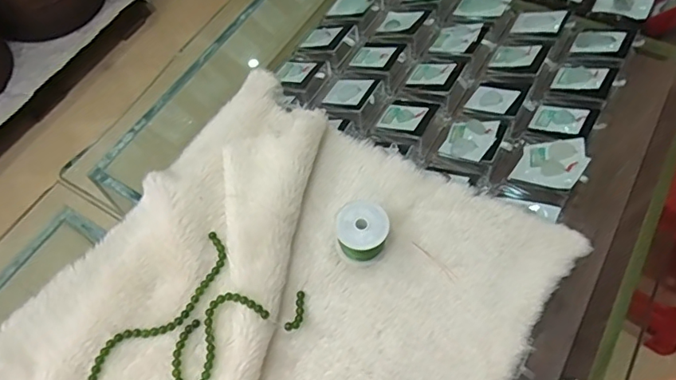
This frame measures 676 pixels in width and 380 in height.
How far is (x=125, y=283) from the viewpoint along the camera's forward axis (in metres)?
0.482

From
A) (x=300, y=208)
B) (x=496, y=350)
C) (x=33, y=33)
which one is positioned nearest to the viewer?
(x=496, y=350)

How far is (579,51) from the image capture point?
732 millimetres

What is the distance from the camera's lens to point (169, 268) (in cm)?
48.3

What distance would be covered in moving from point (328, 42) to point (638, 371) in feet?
3.887

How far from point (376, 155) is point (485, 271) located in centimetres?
16.6

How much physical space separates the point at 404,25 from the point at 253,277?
47.6 centimetres

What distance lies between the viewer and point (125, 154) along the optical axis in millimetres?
698

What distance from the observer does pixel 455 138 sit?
671 millimetres

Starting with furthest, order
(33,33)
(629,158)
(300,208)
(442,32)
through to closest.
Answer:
(33,33), (442,32), (629,158), (300,208)

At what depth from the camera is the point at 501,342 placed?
461mm

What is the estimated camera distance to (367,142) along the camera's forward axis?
0.567 meters

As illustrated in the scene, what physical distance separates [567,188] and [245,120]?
1.233 feet

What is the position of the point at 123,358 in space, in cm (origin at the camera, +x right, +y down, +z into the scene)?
(-18.8, 14.8, 45.1)

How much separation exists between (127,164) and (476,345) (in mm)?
505

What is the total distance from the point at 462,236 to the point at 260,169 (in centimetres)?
21.3

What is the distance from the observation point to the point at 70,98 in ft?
5.559

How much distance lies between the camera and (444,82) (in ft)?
2.281

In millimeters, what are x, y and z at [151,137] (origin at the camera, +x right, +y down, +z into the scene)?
(-260, -73, 717)

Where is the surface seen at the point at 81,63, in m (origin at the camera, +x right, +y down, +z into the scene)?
(-0.849, -0.419, 1.706)

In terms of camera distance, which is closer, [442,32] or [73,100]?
[442,32]

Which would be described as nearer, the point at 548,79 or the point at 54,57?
the point at 548,79
